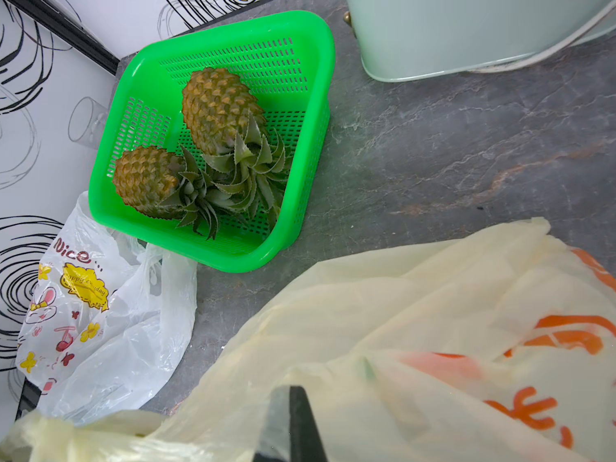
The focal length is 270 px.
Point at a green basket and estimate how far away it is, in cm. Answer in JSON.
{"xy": [276, 50], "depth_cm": 32.7}
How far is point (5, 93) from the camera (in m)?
0.556
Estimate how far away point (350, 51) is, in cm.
36.1
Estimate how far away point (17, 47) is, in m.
0.565
